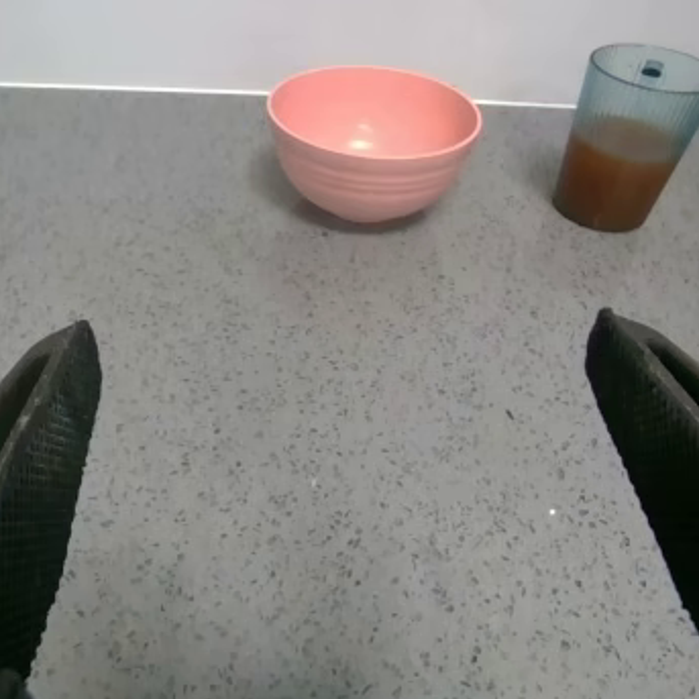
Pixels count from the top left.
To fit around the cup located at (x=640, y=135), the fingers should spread 7.4 cm.
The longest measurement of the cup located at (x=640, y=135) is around 13.0 cm.
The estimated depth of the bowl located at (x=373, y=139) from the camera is 52.0 cm.
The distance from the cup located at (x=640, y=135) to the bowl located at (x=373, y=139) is 19.0 cm.
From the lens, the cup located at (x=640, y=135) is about 43.0 cm away.
